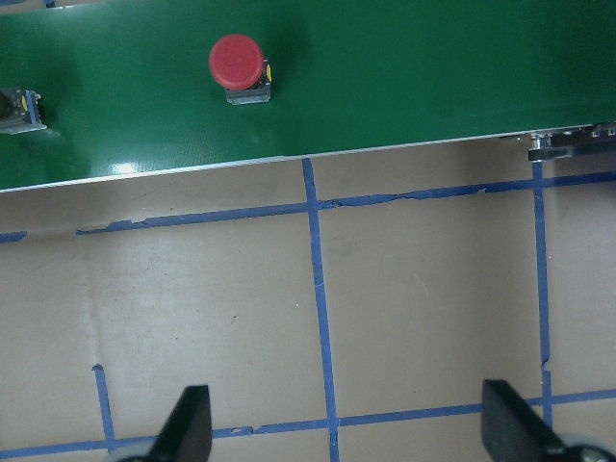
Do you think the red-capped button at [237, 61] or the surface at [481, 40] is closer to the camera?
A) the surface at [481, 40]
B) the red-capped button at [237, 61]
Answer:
B
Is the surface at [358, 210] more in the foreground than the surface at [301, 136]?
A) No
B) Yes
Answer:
A
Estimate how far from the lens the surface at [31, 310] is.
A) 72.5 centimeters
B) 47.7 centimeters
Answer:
B
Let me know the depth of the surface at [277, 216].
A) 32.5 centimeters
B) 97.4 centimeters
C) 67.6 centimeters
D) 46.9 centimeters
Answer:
D
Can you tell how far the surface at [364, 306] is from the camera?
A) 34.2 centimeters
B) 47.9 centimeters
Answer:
B
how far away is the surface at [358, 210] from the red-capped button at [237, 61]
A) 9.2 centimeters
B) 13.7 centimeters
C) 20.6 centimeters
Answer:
C
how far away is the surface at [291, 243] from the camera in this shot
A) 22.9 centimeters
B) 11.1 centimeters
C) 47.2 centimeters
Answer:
C
